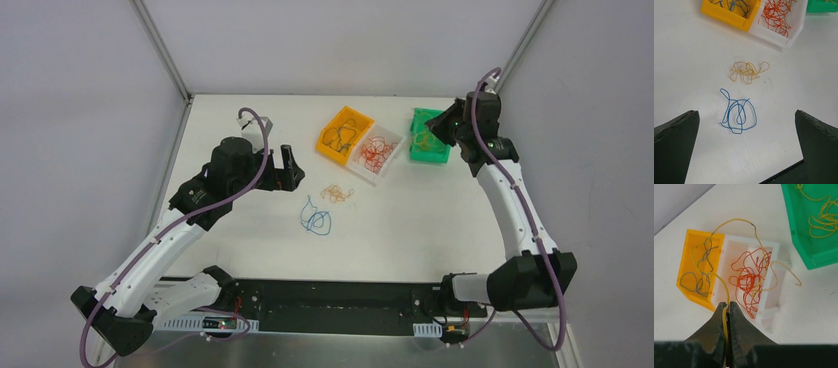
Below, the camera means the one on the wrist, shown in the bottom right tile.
**Question:** Now find how far the yellow bin located at (692, 293) is from the white bin located at (773, 275).
**Answer:** 241 mm

**Question:** Now find how far point (705, 293) is from point (835, 297).
**Answer:** 301 mm

**Question:** Now find how far point (675, 306) is from point (678, 221).
**Answer:** 267 mm

**Question:** Now find how far point (741, 216) is from point (683, 186).
**Answer:** 202 mm

**Question:** Is it the case that the yellow bin located at (692, 293) lies farther from the camera than the white bin located at (773, 275)? True or false?
**Answer:** true

